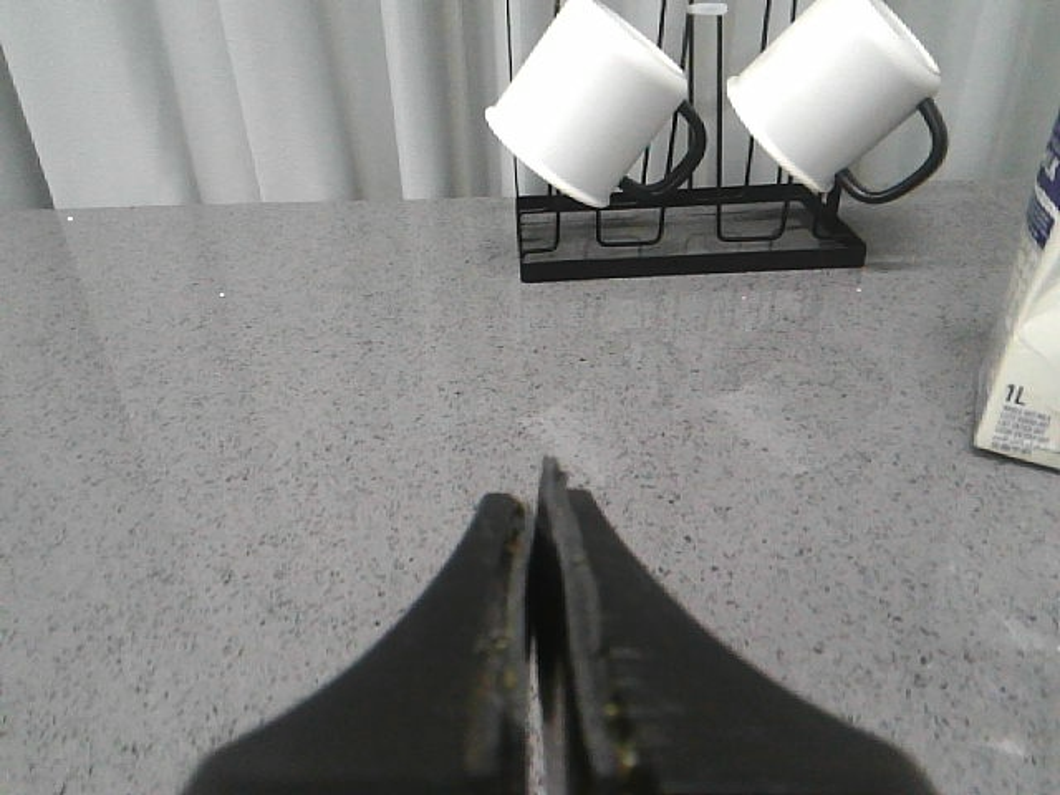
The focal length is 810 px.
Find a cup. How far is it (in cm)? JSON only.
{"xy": [593, 91], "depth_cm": 44.6}
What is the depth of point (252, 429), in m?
0.401
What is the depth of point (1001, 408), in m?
0.347
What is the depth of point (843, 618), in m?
0.286
